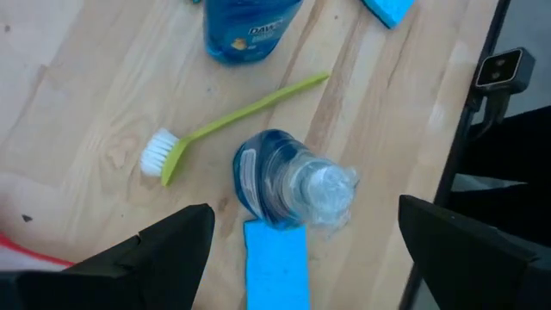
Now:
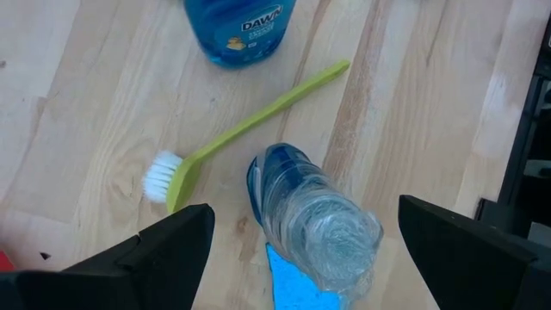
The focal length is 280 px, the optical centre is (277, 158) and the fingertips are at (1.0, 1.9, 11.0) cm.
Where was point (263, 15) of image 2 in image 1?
[269, 23]
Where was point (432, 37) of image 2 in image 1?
[394, 64]
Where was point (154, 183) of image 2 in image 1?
[152, 157]
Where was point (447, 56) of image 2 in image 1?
[403, 81]
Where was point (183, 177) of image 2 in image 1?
[179, 155]
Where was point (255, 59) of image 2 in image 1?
[251, 60]
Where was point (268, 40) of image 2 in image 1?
[264, 46]
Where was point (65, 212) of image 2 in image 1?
[56, 177]
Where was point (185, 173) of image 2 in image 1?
[181, 151]
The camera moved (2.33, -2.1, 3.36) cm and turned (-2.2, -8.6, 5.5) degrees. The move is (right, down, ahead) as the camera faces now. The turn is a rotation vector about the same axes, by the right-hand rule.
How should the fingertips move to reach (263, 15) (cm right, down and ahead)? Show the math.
Same point in image 1: (269, 23)
Lens distortion: small
Without the rotation = (269, 23) rotated by (2.2, 8.6, -5.5) degrees = (298, 8)
Shift in x = 298 - 263 = 35 px
Pixels from centre = 298 - 277 = 21 px
Depth = (focal length * move right - pixels from centre * move ahead) / shift = (280 * 2.33 - 21 * 3.36) / 35 = (652.4 - 70.56) / 35 = 581.84 / 35 = 16.6 cm
Right of the camera = (x - centre x) * depth / focal length = (263 - 277) * 16.6 / 280 = -0.8 cm
Down from the camera = (y - centre y) * depth / focal length = (15 - 158) * 16.6 / 280 = -8.5 cm
From the fingertips = (right, down, depth) - fingertips = (-0.8, -8.5, 16.6) - (1.0, 1.9, 11.0) = (-1.8, -10.4, 5.6) cm
Would closing now pinch that exact spot? no
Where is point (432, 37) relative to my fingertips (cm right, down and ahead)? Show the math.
Same point in image 1: (394, 64)
Lens distortion: small
Without the rotation = (394, 64) rotated by (2.2, 8.6, -5.5) degrees = (438, 30)
Shift in y = 30 - 37 = -7 px, too small to triangulate
Depth ~ 26.8 cm
Right of the camera ~ 15.1 cm
Down from the camera ~ -11.7 cm
From the fingertips = (right, down, depth) - fingertips = (15.1, -11.7, 26.8) - (1.0, 1.9, 11.0) = (14.1, -13.6, 15.8) cm
Would closing now pinch that exact spot? no
